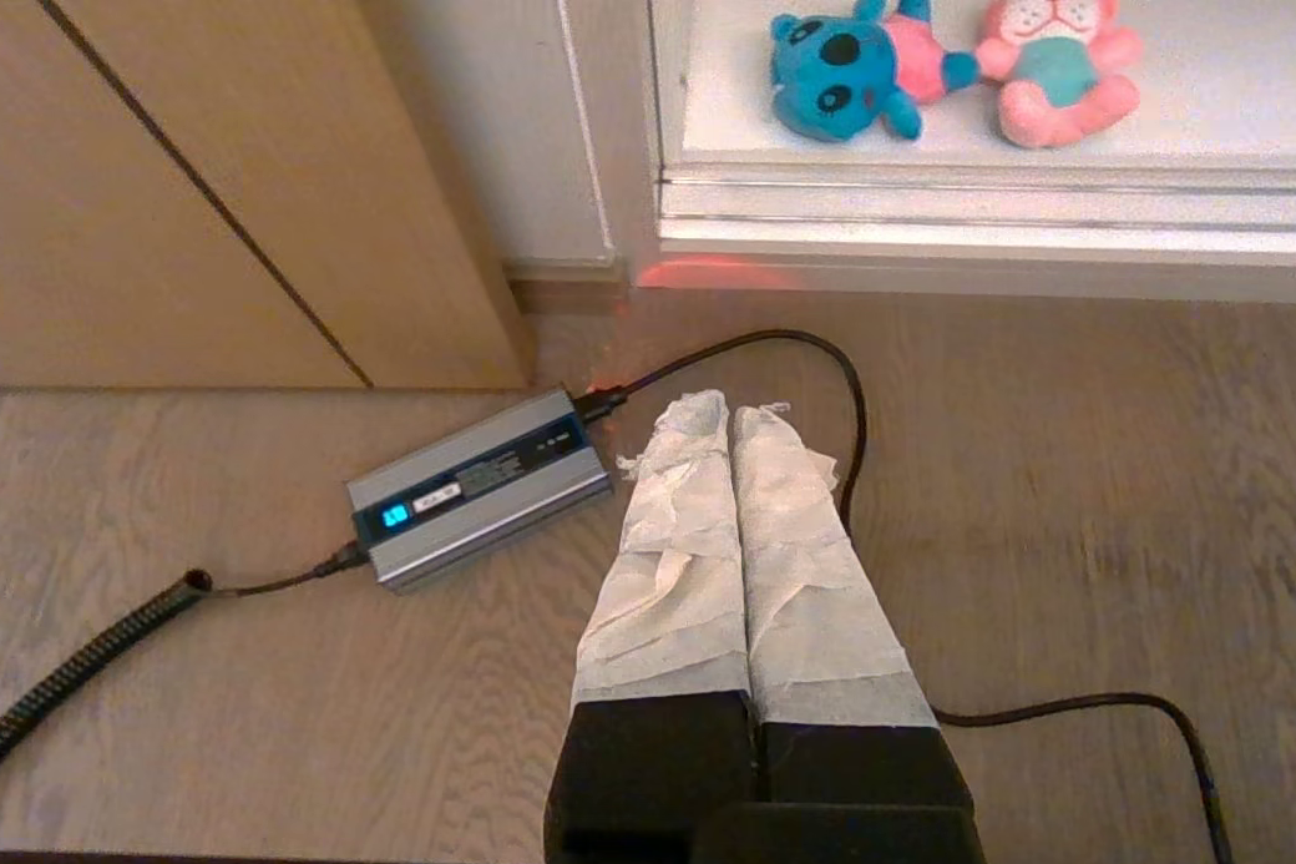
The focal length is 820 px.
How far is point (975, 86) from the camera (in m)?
0.829
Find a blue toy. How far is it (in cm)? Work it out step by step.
Location: (860, 66)
Edges: (771, 73), (977, 66)
Apparent size = √((977 - 771)² + (73 - 66)²) = 206 px
Physical size ≈ 19.8 cm
Depth = focal length × physical size / apparent size = 820 × 19.8 / 206 = 78.8 cm
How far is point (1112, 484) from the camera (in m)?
0.763
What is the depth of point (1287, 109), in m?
0.803
